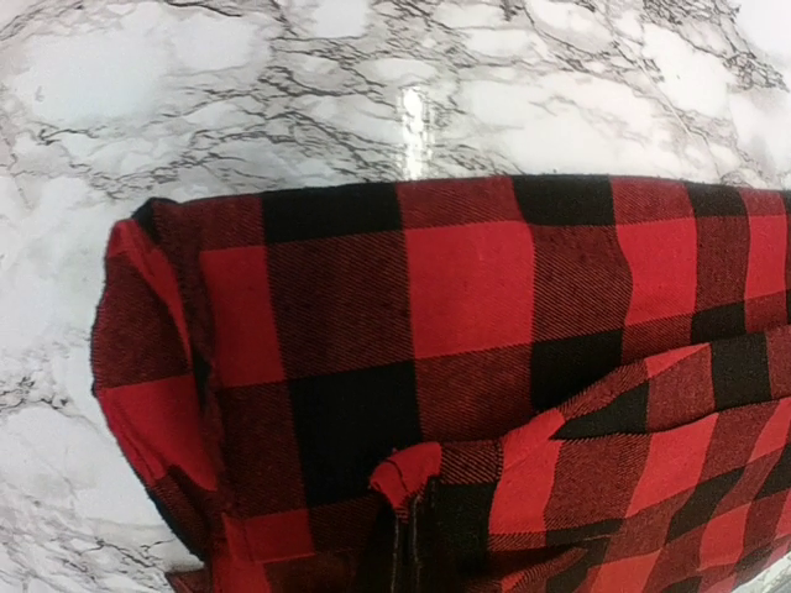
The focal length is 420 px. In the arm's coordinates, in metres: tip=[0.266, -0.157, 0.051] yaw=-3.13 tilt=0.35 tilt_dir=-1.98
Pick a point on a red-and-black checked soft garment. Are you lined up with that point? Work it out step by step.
Red-and-black checked soft garment: pixel (564, 346)
Going straight down, the gripper lands at: (400, 495)
Gap right in the picture ≈ 0.059 m
Gap up in the picture ≈ 0.033 m
Picture right, in the arm's axes = (cos(yaw), sin(yaw)) = (cos(-3.13), sin(-3.13)) = (-1.000, -0.012)
Picture up, in the arm's axes = (-sin(yaw), cos(yaw)) = (0.012, -1.000)
Move = gap right · picture right + gap up · picture up = 0.059 · (-1.000, -0.012) + 0.033 · (0.012, -1.000) = (-0.059, -0.034) m
New position = tip + move = (0.266, -0.157) + (-0.059, -0.034) = (0.207, -0.191) m
Length of the move = √((-0.059)² + (-0.034)²) = 0.068 m
Lined up (within 0.02 m)? 0.068 ≥ 0.02, so no
